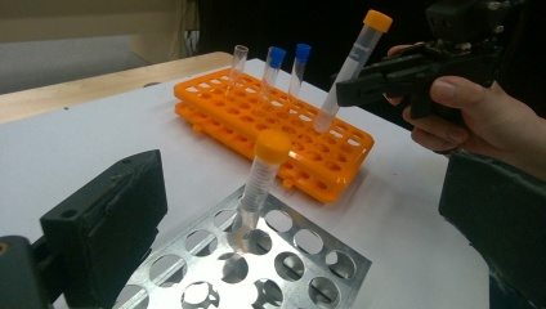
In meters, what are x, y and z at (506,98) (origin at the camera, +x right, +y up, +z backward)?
(0.207, 0.050, -0.245)

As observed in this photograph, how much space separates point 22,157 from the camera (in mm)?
273

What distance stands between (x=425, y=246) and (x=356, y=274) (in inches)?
6.75

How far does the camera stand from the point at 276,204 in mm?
199

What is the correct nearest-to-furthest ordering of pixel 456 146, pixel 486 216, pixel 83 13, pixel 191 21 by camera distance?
1. pixel 486 216
2. pixel 456 146
3. pixel 83 13
4. pixel 191 21

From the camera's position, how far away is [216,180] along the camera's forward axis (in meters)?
0.31

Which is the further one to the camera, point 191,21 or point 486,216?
point 191,21

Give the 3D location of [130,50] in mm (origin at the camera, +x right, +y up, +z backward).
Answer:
(-1073, 786, -2099)

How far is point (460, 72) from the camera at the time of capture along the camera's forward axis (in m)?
0.23

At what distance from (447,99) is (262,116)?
0.20 meters

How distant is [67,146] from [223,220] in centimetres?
22.9

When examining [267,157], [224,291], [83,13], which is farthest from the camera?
[83,13]

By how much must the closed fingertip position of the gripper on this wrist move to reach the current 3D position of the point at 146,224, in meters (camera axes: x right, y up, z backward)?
(-0.045, -0.017, 0.034)

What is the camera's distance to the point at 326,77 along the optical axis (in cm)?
119.2

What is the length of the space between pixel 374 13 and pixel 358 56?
1.34 inches

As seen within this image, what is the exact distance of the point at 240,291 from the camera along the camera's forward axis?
0.473 ft

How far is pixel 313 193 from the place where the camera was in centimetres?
29.8

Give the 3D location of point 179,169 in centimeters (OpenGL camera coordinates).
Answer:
(-10.3, -1.6, -30.9)

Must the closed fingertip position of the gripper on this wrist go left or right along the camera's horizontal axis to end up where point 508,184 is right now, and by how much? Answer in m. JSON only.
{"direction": "right", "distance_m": 0.050}

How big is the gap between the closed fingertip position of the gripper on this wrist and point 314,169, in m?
0.18

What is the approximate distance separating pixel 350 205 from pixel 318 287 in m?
0.18

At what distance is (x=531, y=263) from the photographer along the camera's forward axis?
0.07 metres

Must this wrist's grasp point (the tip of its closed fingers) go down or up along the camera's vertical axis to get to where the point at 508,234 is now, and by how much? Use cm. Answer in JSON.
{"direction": "down", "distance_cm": 1.9}

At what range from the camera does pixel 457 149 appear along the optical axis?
288 mm

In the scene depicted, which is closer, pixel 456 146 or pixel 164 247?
pixel 164 247

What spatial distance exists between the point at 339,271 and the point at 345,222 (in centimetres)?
12.5

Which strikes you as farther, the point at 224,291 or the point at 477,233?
the point at 224,291
